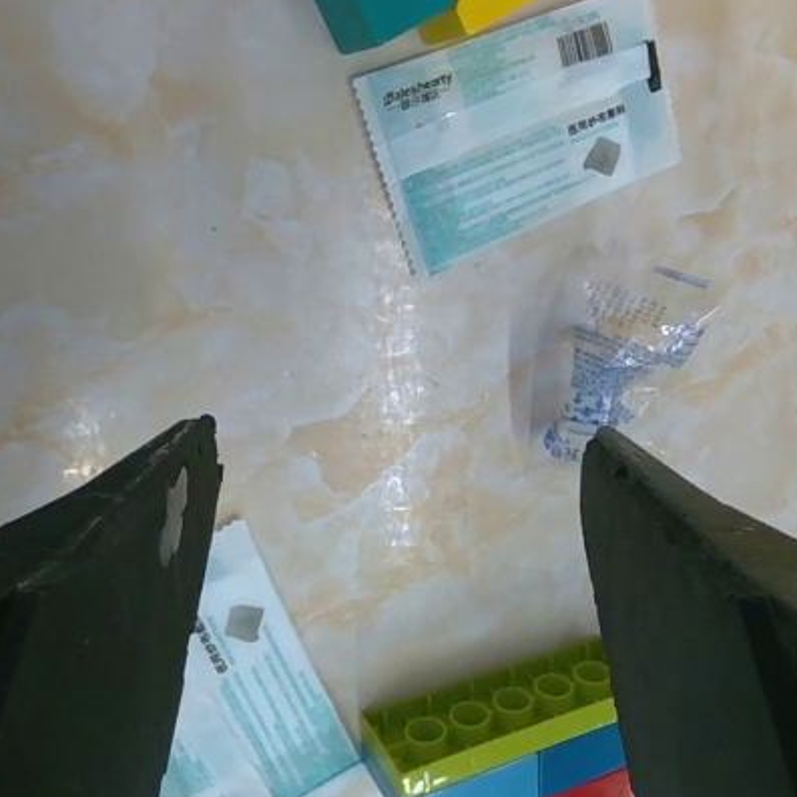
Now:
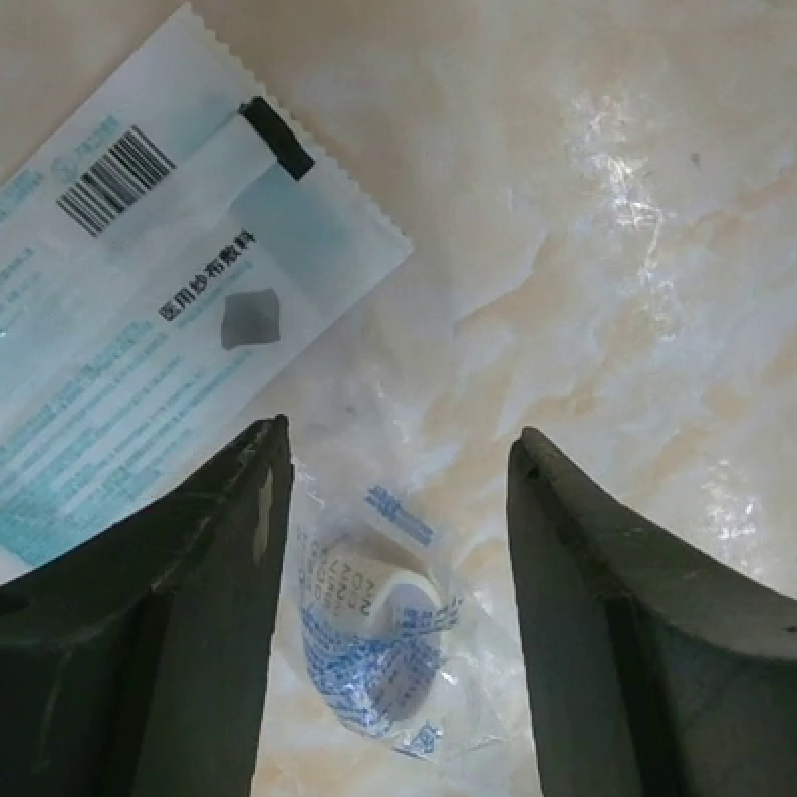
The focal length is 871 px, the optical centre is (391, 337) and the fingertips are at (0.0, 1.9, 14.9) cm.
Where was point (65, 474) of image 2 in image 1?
[475, 201]
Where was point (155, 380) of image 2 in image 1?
[547, 166]
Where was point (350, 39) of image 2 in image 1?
[696, 36]
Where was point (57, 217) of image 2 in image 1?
[552, 47]
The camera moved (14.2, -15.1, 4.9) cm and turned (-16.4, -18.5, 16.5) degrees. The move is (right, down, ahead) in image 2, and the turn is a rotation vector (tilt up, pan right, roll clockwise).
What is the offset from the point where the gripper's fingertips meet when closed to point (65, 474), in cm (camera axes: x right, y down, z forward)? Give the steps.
Match in image 1: (475, 201)
Lens distortion: small
With the camera's turn undone = (475, 201) rotated by (16.4, 18.5, -16.5) degrees = (708, -166)
Shift in x = 708 − 65 = 643 px
Pixels from centre = 708 − 391 = 317 px
Depth = (focal length × move right − pixels from centre × move ahead) / shift = (871 × 14.2 − 317 × 4.9) / 643 = (12368.2 − 1553.3) / 643 = 10814.9 / 643 = 16.8 cm
Right of the camera = (x − centre x) × depth / focal length = (65 − 391) × 16.8 / 871 = -6.3 cm
Down from the camera = (y − centre y) × depth / focal length = (474 − 337) × 16.8 / 871 = 2.6 cm
From the fingertips = (right, down, depth) − fingertips = (-6.3, 2.6, 16.8) − (0.0, 1.9, 14.9) = (-6.3, 0.7, 1.9) cm
If I closed now, would that point be between the fingertips? no
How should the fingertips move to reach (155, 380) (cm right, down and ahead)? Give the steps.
Match in image 1: (547, 166)
Lens distortion: small
With the camera's turn undone = (547, 166) rotated by (16.4, 18.5, -16.5) degrees = (791, -250)
Shift in x = 791 − 155 = 636 px
Pixels from centre = 791 − 391 = 400 px
Depth = (focal length × move right − pixels from centre × move ahead) / shift = (871 × 14.2 − 400 × 4.9) / 636 = (12368.2 − 1960) / 636 = 10408.2 / 636 = 16.4 cm
Right of the camera = (x − centre x) × depth / focal length = (155 − 391) × 16.4 / 871 = -4.4 cm
Down from the camera = (y − centre y) × depth / focal length = (380 − 337) × 16.4 / 871 = 0.8 cm
From the fingertips = (right, down, depth) − fingertips = (-4.4, 0.8, 16.4) − (0.0, 1.9, 14.9) = (-4.4, -1.1, 1.5) cm
If I closed now, would that point be between the fingertips? no
